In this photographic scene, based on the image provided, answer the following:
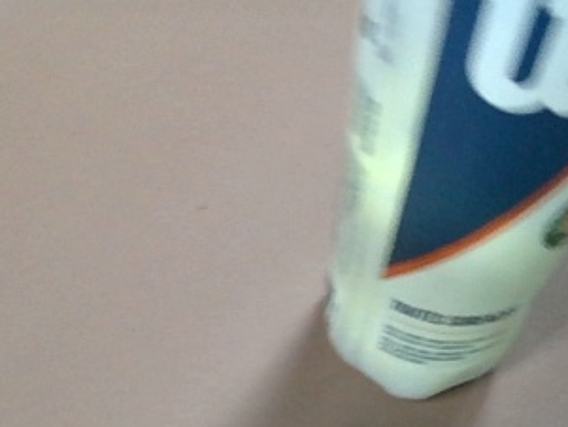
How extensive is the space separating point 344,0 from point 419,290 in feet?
0.838

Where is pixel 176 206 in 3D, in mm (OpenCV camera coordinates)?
(-49, -3, 338)

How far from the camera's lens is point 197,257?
0.321m

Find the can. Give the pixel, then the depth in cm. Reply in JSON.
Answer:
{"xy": [527, 101], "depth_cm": 15.3}

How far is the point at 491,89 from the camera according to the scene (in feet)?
0.502

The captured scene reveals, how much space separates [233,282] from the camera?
314mm

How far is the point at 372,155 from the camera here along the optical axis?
0.193 meters

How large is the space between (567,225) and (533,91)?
2.26 inches

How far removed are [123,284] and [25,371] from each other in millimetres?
53

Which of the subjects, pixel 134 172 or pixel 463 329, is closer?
pixel 463 329

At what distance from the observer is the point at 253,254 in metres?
0.323

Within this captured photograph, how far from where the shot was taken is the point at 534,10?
135 millimetres

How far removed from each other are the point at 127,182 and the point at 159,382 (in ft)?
0.339

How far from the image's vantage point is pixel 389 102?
0.574 ft

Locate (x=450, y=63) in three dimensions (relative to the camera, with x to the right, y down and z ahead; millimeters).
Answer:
(35, -31, 153)

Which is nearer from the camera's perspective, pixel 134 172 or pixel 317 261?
pixel 317 261

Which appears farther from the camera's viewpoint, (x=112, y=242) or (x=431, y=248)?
(x=112, y=242)

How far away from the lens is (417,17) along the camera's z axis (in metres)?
0.152
